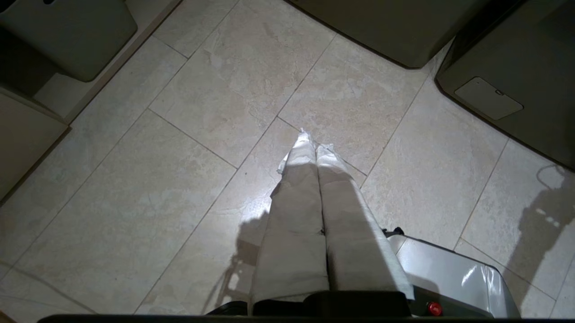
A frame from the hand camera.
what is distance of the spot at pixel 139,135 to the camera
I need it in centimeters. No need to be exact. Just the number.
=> 93
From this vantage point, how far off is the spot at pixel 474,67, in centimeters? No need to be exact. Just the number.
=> 85
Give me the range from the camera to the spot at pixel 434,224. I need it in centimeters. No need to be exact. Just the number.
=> 92
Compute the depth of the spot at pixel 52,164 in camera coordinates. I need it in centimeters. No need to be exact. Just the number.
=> 90
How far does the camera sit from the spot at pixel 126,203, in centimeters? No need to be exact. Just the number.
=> 89
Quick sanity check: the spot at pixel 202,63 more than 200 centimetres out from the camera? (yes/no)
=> No.
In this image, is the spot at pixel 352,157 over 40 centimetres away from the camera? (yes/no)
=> Yes.
